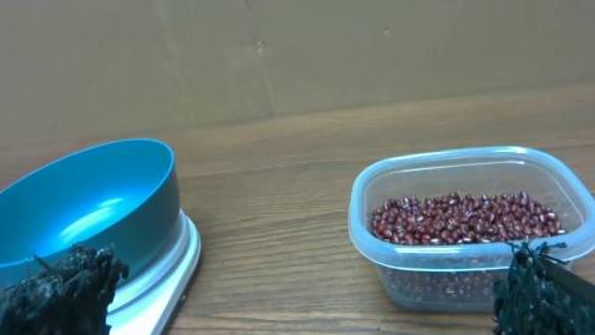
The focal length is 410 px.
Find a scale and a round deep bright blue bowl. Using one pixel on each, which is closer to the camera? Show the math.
Scale: pixel (148, 297), depth: about 32.0 cm
Round deep bright blue bowl: pixel (96, 199), depth: about 40.9 cm
Comparison: 32.0 < 40.9
Answer: scale
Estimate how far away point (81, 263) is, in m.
0.081
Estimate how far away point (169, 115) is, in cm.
68.6
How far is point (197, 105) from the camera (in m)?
0.672
